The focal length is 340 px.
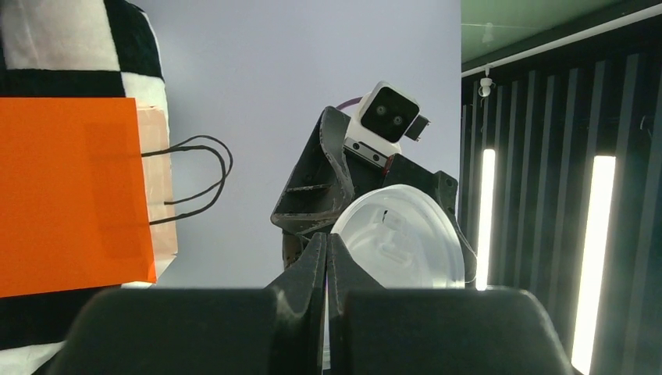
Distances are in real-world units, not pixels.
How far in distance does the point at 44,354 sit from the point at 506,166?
2.545 metres

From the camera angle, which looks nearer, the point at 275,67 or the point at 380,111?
the point at 380,111

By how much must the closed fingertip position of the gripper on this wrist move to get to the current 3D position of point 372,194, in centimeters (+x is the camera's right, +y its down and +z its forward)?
(2.2, -1.7, 2.1)

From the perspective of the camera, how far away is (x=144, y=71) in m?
0.587

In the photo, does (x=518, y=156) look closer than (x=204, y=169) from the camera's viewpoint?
No

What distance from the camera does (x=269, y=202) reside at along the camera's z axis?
894 mm

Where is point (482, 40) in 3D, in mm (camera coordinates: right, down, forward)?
(984, -988, 2183)

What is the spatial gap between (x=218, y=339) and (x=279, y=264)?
923 millimetres

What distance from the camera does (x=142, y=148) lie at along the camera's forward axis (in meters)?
0.369

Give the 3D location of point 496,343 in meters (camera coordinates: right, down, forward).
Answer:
(0.015, 0.014, 0.031)

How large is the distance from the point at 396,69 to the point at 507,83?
5.934 feet

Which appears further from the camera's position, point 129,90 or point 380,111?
point 129,90

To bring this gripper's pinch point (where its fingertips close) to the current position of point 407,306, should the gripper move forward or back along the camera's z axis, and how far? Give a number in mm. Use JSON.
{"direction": "back", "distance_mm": 115}

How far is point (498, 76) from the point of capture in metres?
2.373

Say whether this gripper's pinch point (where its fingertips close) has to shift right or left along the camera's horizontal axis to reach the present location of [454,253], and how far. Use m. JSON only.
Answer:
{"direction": "right", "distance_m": 0.069}

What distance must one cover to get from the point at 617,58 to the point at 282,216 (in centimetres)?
206.6

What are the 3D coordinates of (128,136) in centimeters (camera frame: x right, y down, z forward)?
(-22.0, -5.9, 35.8)

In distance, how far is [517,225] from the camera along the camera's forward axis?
2290 millimetres

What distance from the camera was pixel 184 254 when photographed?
2.852 feet

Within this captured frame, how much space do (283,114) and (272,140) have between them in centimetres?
7.2

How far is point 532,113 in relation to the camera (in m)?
2.090

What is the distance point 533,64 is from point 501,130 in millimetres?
490

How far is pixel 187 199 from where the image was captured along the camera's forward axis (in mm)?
847

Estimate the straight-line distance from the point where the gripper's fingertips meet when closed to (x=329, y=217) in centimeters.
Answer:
3.4

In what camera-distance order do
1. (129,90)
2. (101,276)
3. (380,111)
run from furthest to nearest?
(129,90) > (101,276) > (380,111)

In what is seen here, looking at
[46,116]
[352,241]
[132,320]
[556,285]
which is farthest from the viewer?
[556,285]

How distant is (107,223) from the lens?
372 millimetres
